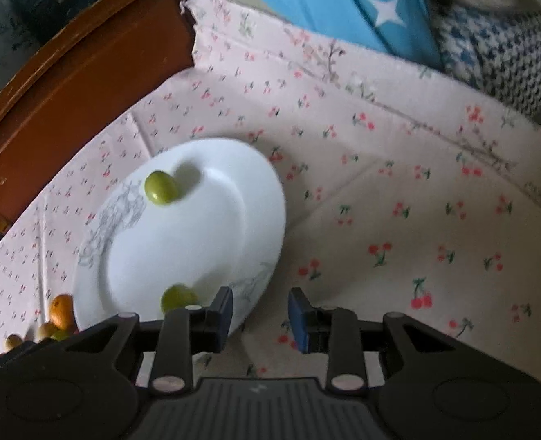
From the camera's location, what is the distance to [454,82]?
12.8 centimetres

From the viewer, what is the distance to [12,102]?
27.2 cm

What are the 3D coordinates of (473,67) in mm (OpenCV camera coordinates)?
(165, -123, 183)

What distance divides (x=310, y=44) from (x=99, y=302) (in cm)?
26.0

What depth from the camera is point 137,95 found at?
1.271 feet

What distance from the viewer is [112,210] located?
0.275 metres

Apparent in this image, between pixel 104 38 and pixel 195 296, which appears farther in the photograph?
pixel 104 38

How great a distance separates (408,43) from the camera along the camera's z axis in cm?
14.8

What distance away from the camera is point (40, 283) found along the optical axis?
28.3 centimetres

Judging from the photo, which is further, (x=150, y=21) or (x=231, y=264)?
(x=150, y=21)

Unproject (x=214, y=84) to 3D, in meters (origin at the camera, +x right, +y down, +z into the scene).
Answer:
(-0.069, -0.168, 0.348)

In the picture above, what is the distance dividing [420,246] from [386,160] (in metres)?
0.069

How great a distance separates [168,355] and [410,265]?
0.468 feet

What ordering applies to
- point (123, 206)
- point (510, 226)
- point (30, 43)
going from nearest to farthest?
point (510, 226), point (123, 206), point (30, 43)

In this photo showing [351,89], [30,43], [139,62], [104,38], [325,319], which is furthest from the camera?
[30,43]

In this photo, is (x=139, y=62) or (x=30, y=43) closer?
(x=139, y=62)

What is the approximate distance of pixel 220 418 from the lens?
46 millimetres

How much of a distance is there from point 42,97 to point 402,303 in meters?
0.465

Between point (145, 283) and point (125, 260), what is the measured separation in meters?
0.038

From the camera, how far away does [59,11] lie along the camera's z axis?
38.2 centimetres

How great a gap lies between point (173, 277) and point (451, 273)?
0.614 ft

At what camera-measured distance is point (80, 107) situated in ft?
1.150

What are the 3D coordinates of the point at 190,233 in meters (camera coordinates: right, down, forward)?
(-0.062, 0.010, 0.231)
